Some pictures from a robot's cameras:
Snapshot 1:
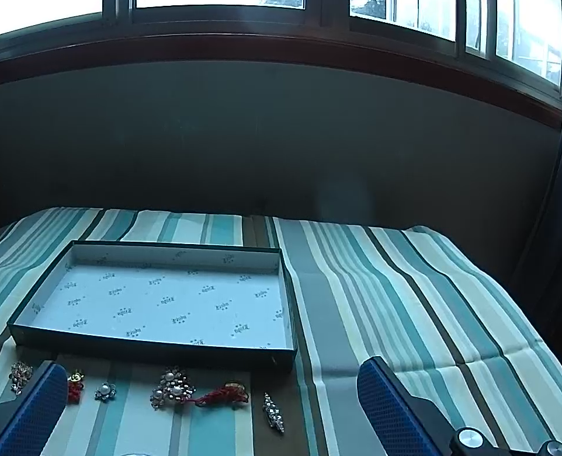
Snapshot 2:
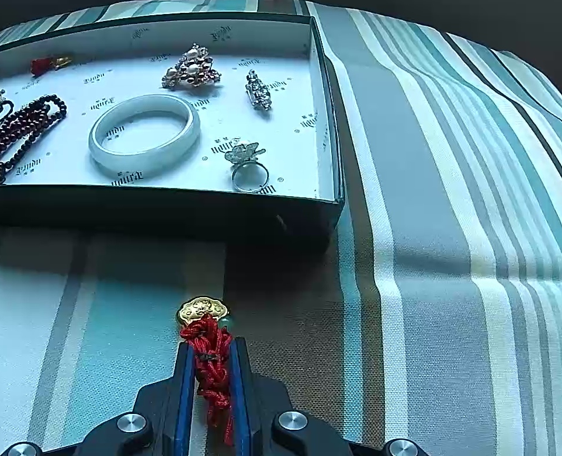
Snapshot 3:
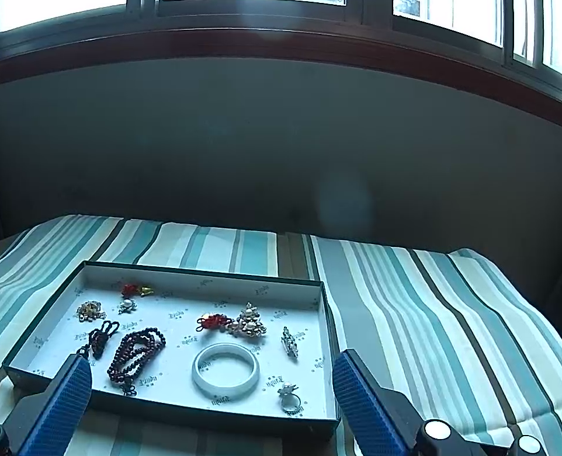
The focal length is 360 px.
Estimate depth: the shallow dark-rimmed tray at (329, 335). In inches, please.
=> 14.7 inches
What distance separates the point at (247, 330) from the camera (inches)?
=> 15.4 inches
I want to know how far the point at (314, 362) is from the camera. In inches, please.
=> 14.5 inches
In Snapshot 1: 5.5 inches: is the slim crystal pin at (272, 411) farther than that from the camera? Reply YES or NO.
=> YES
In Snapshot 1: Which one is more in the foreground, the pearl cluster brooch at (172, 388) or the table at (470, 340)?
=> the pearl cluster brooch
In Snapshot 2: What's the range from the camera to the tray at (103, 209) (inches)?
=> 5.6 inches
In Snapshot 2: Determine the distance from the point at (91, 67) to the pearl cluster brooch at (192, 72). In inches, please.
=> 4.6 inches
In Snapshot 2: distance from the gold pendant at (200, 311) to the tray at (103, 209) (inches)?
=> 2.5 inches
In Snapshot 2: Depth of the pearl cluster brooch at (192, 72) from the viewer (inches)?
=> 9.0 inches
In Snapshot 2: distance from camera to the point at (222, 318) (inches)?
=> 5.3 inches
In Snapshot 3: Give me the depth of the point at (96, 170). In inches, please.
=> 33.3 inches
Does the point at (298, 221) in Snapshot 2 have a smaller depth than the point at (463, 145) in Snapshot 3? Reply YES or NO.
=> YES
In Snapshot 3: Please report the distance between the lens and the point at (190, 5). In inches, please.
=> 31.5 inches
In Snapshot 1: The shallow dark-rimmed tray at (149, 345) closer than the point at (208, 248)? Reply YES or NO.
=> YES
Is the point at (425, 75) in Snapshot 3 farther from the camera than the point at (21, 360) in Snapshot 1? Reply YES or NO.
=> YES
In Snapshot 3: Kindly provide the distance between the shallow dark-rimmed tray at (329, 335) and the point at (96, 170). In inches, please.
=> 30.0 inches
